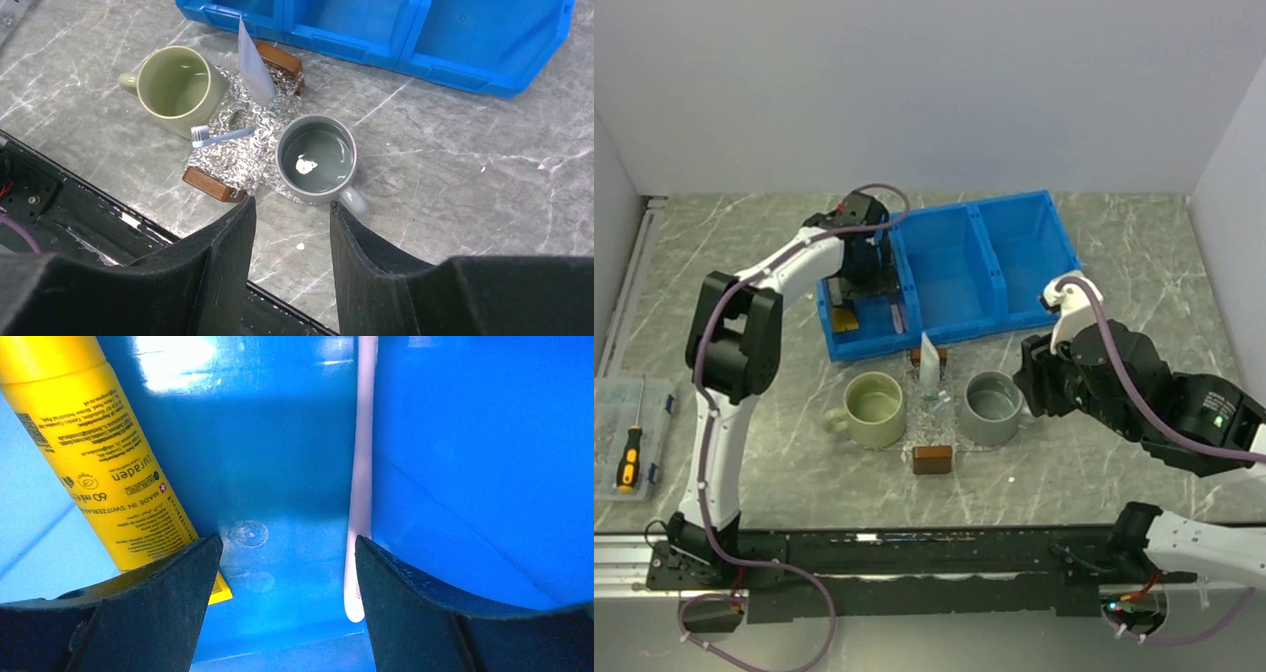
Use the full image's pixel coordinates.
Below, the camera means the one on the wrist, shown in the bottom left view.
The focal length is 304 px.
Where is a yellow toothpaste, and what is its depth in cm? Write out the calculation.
Location: (105, 455)
Opposite edges: (50, 464), (135, 417)
Size in the image = sqrt((135 - 50)**2 + (464 - 417)**2) = 97 px
Real size ~ 3.2 cm
Distance = focal length * real size / size in the image = 304 * 3.2 / 97 = 10.0 cm
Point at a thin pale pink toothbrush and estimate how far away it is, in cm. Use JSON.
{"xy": [361, 476], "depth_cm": 14.2}
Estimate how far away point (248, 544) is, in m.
0.15
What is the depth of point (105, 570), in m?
0.15
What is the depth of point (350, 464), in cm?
14.1
